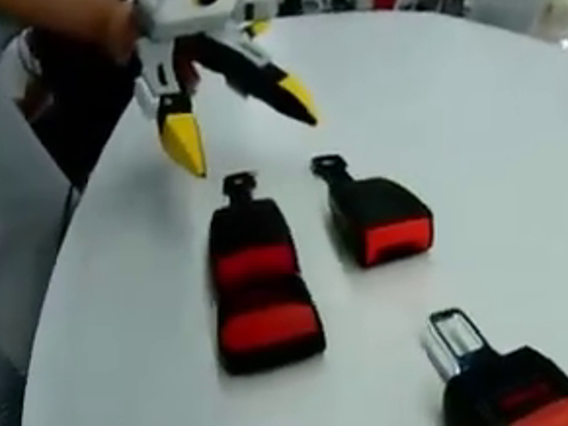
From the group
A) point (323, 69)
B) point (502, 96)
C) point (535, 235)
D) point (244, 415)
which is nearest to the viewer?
point (244, 415)

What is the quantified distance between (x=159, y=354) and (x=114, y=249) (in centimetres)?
12.4

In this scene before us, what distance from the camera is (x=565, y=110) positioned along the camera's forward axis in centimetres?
48.8

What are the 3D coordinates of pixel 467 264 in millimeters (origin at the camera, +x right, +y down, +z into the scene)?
(114, 32, 239)

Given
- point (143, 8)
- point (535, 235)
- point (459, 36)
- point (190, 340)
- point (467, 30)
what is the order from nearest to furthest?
point (190, 340)
point (535, 235)
point (143, 8)
point (459, 36)
point (467, 30)

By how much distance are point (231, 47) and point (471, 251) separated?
258mm

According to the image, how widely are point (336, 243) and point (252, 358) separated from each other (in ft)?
0.374

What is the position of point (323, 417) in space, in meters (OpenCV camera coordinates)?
(0.013, 0.090, 0.169)

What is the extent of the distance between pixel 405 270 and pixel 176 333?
0.142m

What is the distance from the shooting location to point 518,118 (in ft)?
1.493

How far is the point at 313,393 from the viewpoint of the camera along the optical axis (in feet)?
0.594

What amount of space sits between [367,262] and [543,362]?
125 mm

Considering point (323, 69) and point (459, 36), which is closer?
point (323, 69)

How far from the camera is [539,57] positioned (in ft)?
2.719

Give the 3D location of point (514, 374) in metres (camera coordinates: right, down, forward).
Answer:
(0.090, 0.066, 0.139)

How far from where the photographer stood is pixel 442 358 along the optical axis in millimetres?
183

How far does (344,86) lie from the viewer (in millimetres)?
602

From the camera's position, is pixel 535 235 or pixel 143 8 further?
pixel 143 8

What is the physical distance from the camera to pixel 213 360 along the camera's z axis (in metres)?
0.207

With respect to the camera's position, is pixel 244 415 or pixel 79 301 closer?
pixel 244 415

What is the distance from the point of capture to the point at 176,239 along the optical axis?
308mm

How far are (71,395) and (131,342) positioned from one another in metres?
0.050

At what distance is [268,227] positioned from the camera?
0.244 m
